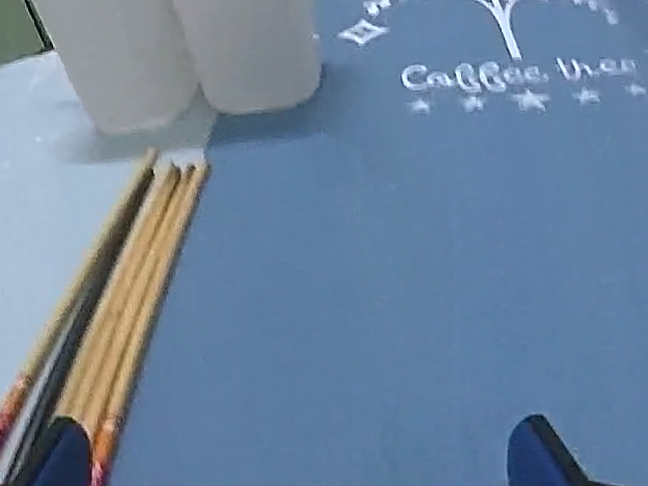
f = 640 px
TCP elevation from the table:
55 mm.
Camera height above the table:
168 mm.
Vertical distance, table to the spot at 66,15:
79 mm.
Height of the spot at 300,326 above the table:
0 mm.
